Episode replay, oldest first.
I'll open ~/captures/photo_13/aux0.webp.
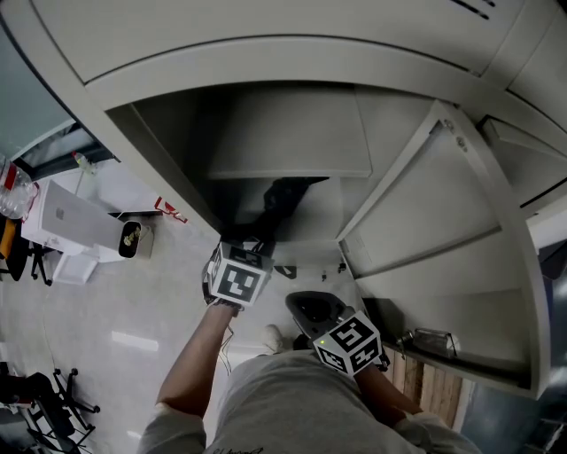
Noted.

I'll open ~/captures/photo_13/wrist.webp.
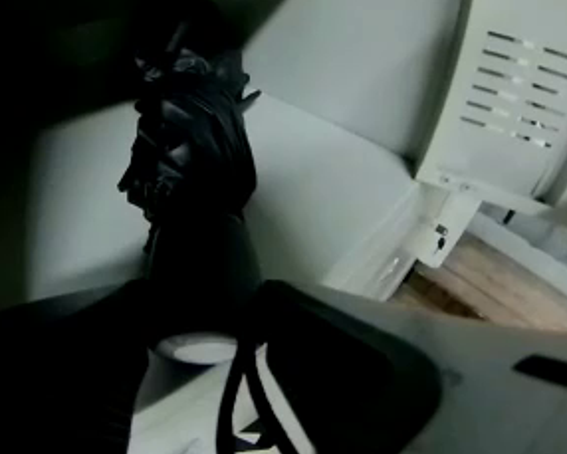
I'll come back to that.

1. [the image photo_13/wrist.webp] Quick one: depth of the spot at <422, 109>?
From where the picture was taken, the spot at <422, 109> is about 0.193 m away.
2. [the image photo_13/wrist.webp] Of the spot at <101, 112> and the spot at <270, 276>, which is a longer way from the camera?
Out of the spot at <101, 112> and the spot at <270, 276>, the one further from the camera is the spot at <101, 112>.
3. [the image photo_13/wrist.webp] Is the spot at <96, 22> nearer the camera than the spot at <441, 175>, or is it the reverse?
For the spot at <96, 22> versus the spot at <441, 175>, closer to the camera is the spot at <441, 175>.
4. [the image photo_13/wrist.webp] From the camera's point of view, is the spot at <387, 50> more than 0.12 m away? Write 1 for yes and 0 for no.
1
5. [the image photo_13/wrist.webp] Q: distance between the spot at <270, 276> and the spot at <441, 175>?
Going straight from the spot at <270, 276> to the spot at <441, 175> covers 0.135 m.
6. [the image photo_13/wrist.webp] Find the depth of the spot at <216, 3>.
The distance from the camera to the spot at <216, 3> is 0.253 m.
